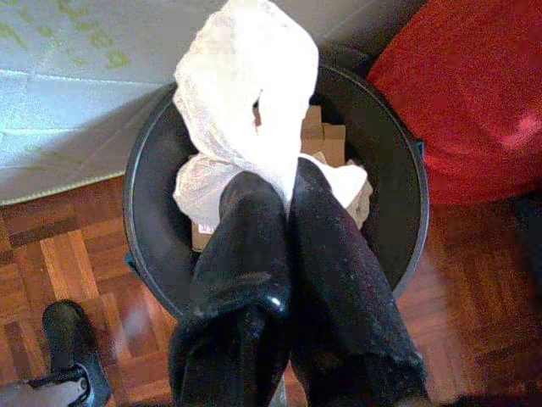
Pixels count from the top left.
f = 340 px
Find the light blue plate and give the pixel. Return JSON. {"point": null}
Locate the black bin with one point. Return JSON. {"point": [152, 170]}
Guess how far point (326,135) is from the lens. In cm, please. Round it. Return JSON. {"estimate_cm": 45}
